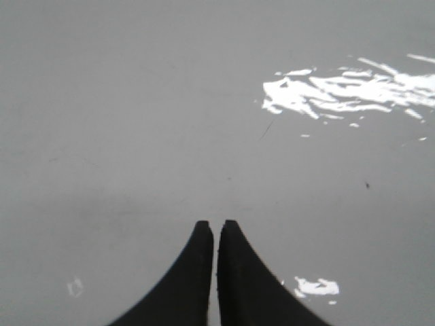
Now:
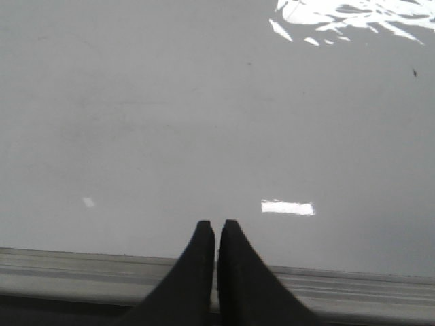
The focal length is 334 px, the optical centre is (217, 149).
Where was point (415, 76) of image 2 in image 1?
[368, 188]
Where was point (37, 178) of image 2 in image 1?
[30, 293]
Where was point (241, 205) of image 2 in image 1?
hidden
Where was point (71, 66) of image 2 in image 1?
[70, 185]
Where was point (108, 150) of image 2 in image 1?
[99, 263]
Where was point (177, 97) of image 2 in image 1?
[163, 211]
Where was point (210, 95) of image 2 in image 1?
[192, 209]
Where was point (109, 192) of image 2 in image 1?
[98, 306]
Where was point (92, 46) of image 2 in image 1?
[89, 167]
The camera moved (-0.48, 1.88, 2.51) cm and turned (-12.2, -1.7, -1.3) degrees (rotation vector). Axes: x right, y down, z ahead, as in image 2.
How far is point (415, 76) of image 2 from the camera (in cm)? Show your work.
In image 1: (368, 188)
Lens distortion: small
Without the rotation = (368, 188) rotated by (12.2, 1.7, 1.3) degrees = (379, 120)
Disparity in y = 120 − 76 = 44 px
Pixels from centre = 120 − 149 = -29 px
Depth = (focal length × move down − pixels from centre × move ahead) / disparity = (334 × 1.88 − (-29) × 2.51) / 44 = (627.92 − (-72.79)) / 44 = 700.71 / 44 = 15.9 cm
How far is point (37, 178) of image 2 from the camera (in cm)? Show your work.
In image 1: (30, 293)
Lens distortion: small
Without the rotation = (30, 293) rotated by (12.2, 1.7, 1.3) degrees = (52, 209)
Disparity in y = 209 − 178 = 31 px
Pixels from centre = 209 − 149 = 60 px
Depth = (focal length × move down − pixels from centre × move ahead) / disparity = (334 × 1.88 − 60 × 2.51) / 31 = (627.92 − 150.6) / 31 = 477.32 / 31 = 15.4 cm
